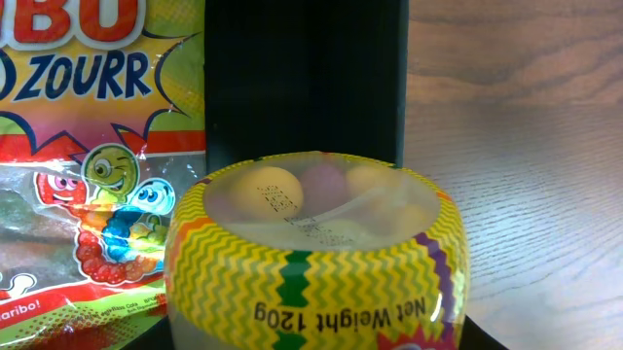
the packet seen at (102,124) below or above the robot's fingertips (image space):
above
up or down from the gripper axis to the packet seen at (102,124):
up
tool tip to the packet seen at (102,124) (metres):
0.086
